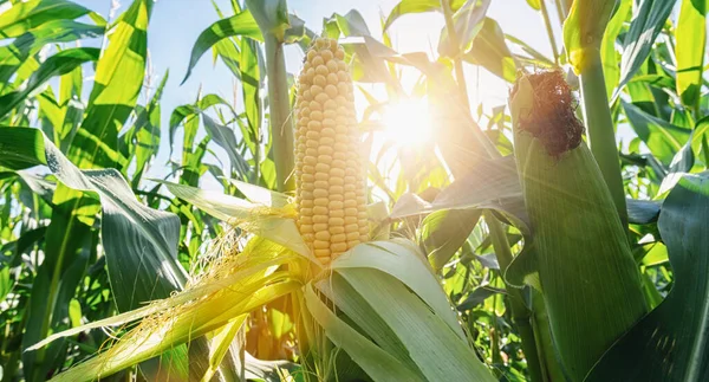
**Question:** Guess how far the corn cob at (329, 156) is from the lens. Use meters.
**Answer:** 0.483 m

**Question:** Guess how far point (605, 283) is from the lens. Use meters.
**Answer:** 0.375 m

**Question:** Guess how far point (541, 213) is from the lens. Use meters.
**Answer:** 0.387 m

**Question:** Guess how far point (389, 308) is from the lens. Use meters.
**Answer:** 0.392 m

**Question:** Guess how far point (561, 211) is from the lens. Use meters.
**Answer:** 0.382 m

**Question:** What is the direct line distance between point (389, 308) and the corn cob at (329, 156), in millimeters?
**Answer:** 138 mm

